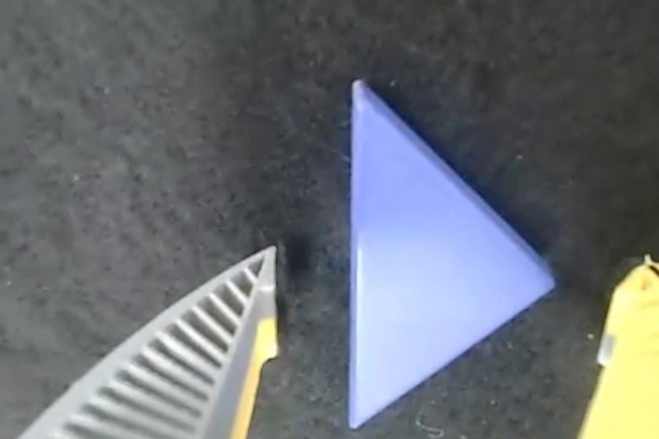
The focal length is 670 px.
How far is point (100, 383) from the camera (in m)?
0.091
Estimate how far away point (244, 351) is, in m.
0.101
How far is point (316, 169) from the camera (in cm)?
11.4
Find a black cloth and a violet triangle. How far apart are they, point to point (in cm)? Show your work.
Black cloth: at (82, 2), depth ≈ 10.5 cm
Violet triangle: at (420, 266), depth ≈ 11.7 cm
Difference in the image plane ≈ 7.0 cm
Depth difference = 11.7 - 10.5 = 1.2 cm
Total distance = sqrt(difference in the image plane^2 + depth difference^2) = sqrt(7.0^2 + 1.2^2) = 7.1 cm
